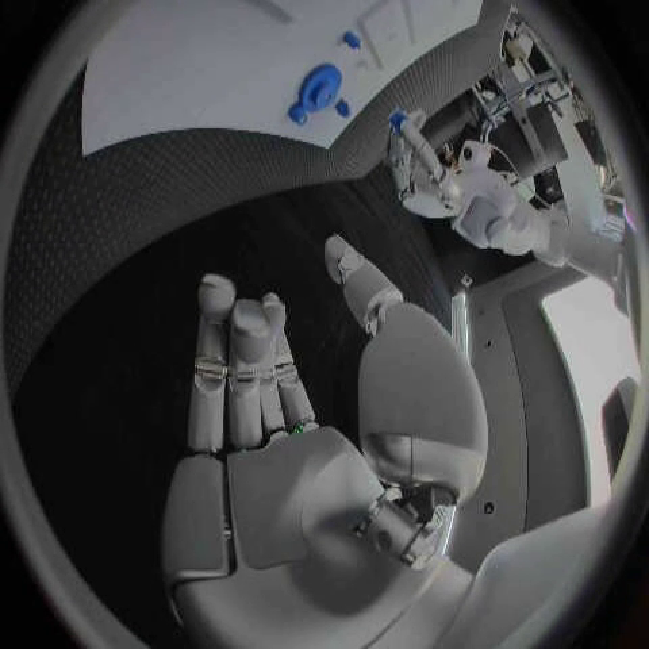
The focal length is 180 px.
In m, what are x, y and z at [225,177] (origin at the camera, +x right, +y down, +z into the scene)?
(-0.135, -0.168, 0.209)

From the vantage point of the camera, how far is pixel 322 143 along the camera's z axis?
289 millimetres

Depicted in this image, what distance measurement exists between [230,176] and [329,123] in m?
0.182

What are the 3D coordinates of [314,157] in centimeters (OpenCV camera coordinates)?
(-1.0, -28.2, 32.4)

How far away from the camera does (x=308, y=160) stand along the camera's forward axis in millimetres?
321

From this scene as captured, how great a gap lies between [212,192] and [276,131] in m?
0.115

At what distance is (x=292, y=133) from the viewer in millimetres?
215

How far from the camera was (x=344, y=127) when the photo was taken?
10.80 inches

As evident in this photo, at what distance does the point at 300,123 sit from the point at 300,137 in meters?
0.066

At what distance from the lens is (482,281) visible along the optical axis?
2103 mm

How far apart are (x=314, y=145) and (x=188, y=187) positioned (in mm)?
234

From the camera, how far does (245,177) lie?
242 mm

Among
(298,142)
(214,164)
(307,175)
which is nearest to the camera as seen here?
(214,164)

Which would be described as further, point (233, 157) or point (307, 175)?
point (307, 175)

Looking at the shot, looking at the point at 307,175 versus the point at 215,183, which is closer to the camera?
the point at 215,183

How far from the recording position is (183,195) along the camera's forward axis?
173 mm

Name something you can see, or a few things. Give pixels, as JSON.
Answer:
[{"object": "open palm", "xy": [291, 473]}]

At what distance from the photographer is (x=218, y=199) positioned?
9.31 inches
